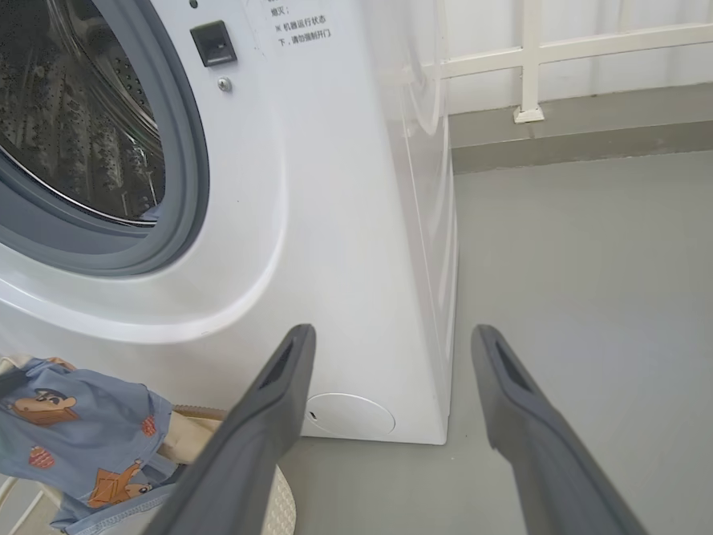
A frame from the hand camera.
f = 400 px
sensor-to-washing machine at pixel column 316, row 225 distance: 10.6 in.
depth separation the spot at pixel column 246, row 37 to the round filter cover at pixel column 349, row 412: 8.5 in.
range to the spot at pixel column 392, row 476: 17.7 in.
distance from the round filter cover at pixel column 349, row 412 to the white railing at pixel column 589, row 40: 35.1 in.
